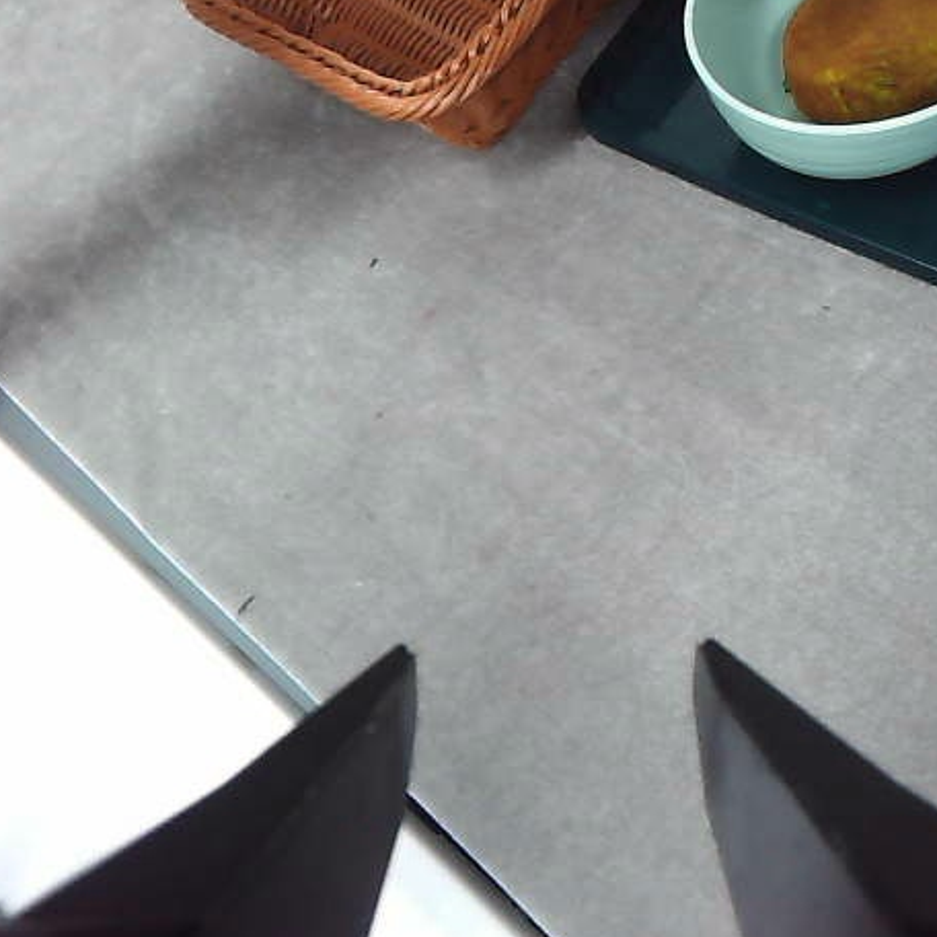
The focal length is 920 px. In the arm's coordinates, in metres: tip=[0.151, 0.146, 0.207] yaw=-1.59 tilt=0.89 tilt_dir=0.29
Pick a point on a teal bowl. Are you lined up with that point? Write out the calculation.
Teal bowl: at (742, 3)
Spot straight below the gripper: (762, 813)
Error right in the picture ≈ 0.026 m (measured parallel to the ground, though from here the point appears left of the landing spot)
Error up in the picture ≈ 0.286 m
Picture right, in the arm's axes = (cos(yaw), sin(yaw)) = (cos(-1.59), sin(-1.59)) = (-0.019, -1.000)
Picture up, in the arm's axes = (-sin(yaw), cos(yaw)) = (1.000, -0.019)
Move = error right × picture right + error up × picture up = 0.026 × (-0.019, -1.000) + 0.286 × (1.000, -0.019) = (0.286, -0.031) m
Goal = tip + move = (0.151, 0.146) + (0.286, -0.031) = (0.437, 0.115) m
Length of the move = √(0.286² + (-0.031)²) = 0.288 m
Lined up (within 0.02 m)? 0.288 ≥ 0.02, so no
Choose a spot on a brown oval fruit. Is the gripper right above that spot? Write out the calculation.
Brown oval fruit: at (892, 38)
Spot straight below the gripper: (762, 813)
Error right in the picture ≈ 0.073 m
Error up in the picture ≈ 0.240 m
Picture right, in the arm's axes = (cos(yaw), sin(yaw)) = (cos(-1.59), sin(-1.59)) = (-0.019, -1.000)
Picture up, in the arm's axes = (-sin(yaw), cos(yaw)) = (1.000, -0.019)
Move = error right × picture right + error up × picture up = 0.073 × (-0.019, -1.000) + 0.240 × (1.000, -0.019) = (0.239, -0.078) m
Goal = tip + move = (0.151, 0.146) + (0.239, -0.078) = (0.390, 0.068) m
Length of the move = √(0.239² + (-0.078)²) = 0.251 m
Lined up (within 0.02 m)? 0.251 ≥ 0.02, so no
